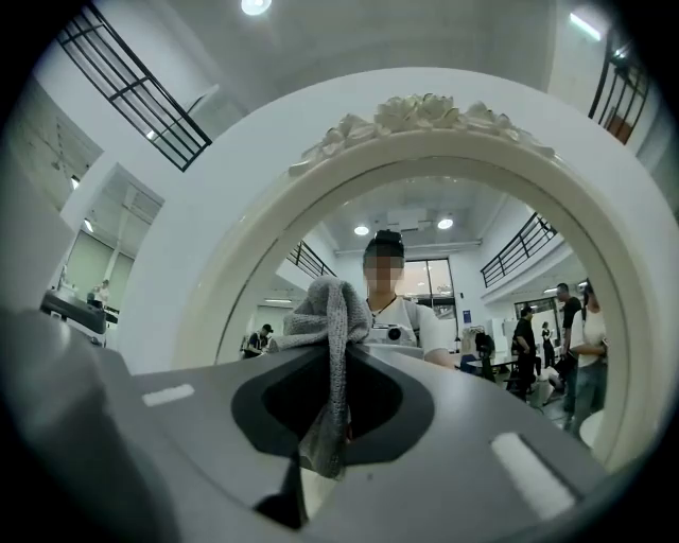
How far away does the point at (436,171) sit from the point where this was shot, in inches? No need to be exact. 6 inches
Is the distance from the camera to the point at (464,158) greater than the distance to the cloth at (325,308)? Yes
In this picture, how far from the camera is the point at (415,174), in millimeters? 171 millimeters
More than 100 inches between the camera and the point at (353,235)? Yes
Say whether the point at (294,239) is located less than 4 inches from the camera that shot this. No
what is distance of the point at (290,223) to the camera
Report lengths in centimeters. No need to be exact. 17 centimeters
